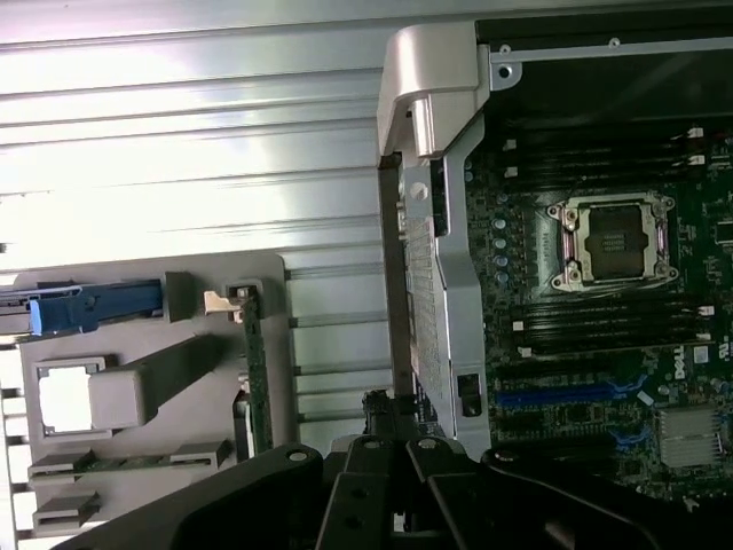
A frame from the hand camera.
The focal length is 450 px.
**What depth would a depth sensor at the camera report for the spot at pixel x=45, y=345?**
about 361 mm

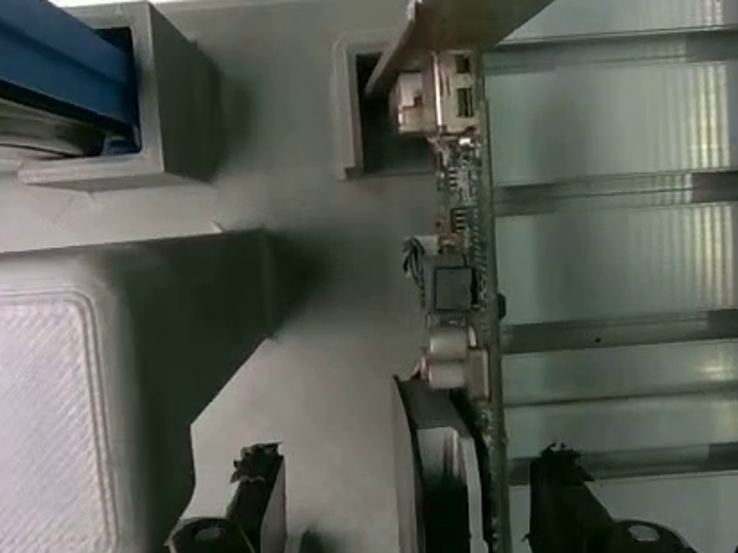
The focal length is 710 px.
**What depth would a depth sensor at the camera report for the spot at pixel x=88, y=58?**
about 135 mm

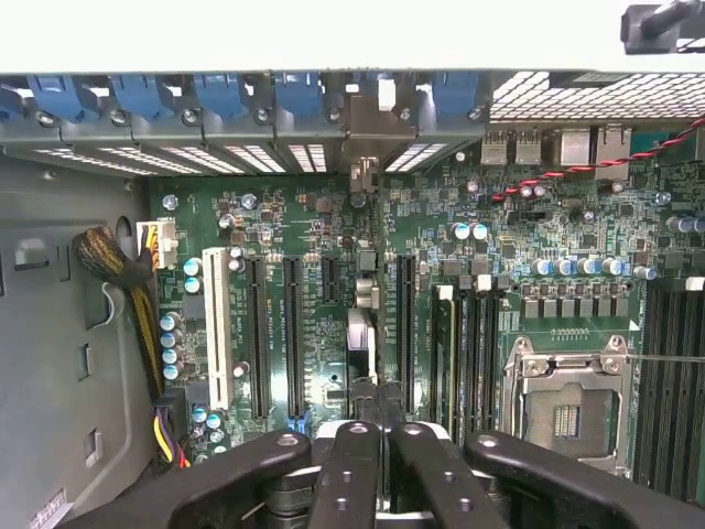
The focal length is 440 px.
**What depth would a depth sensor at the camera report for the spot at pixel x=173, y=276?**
about 233 mm

